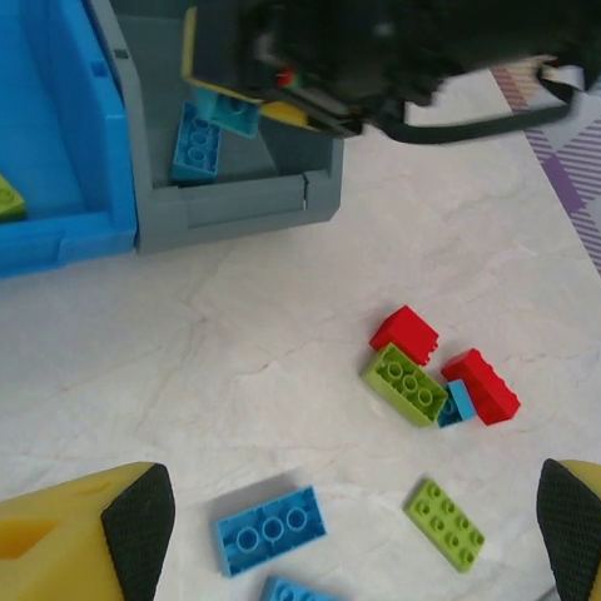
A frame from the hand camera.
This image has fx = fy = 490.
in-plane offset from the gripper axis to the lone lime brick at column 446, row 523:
7 cm to the right, 23 cm down
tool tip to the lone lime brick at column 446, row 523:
30 cm
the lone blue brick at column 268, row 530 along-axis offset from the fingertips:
14 cm
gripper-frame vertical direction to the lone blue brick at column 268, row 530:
down
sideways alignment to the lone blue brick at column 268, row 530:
5 cm to the left
